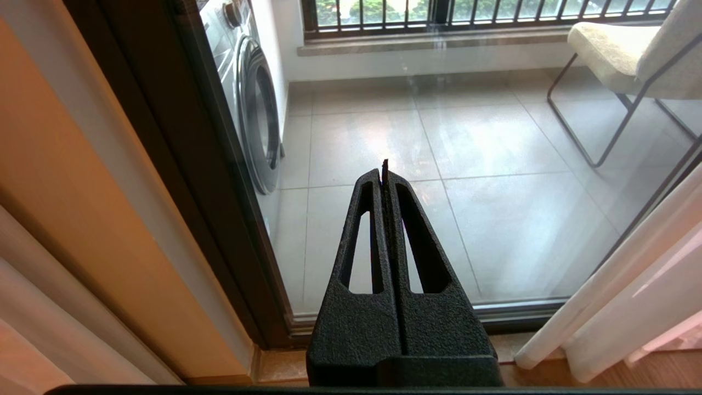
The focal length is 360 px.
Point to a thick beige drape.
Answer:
(51, 293)

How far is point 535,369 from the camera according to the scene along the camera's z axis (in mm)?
974

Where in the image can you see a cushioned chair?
[614, 50]
